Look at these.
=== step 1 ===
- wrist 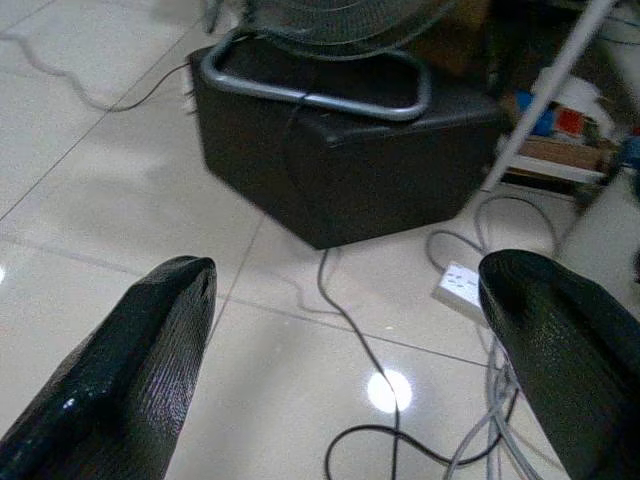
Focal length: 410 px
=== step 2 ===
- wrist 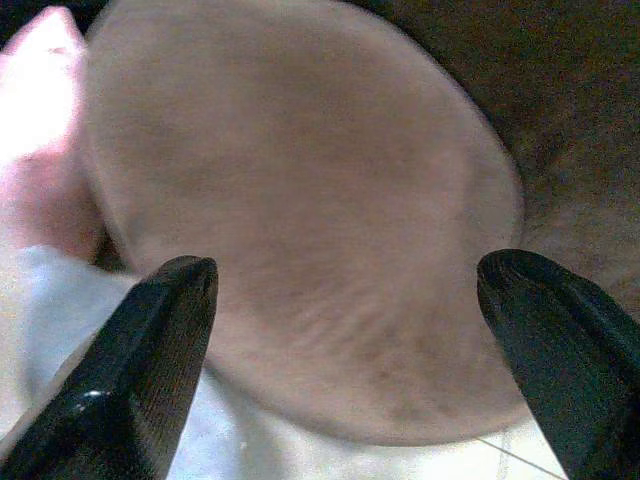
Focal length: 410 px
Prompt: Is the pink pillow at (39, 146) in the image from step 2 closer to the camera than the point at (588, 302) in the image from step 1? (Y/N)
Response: N

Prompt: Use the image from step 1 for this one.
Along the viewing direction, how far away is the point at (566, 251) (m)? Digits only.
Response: 0.958

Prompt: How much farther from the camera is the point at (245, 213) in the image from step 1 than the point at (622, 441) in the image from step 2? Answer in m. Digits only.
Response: 0.912

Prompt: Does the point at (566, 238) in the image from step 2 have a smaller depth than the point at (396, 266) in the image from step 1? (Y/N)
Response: Y

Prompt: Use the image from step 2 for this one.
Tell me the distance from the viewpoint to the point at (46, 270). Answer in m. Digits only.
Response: 0.378

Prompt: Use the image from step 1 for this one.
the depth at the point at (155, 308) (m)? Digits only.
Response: 0.069

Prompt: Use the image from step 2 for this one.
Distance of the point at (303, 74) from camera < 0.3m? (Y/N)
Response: N

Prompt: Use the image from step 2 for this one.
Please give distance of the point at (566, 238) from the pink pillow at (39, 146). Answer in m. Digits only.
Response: 0.572

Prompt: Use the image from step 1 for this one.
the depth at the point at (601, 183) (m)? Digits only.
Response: 1.003

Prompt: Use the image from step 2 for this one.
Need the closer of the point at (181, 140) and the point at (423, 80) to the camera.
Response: point at (181, 140)

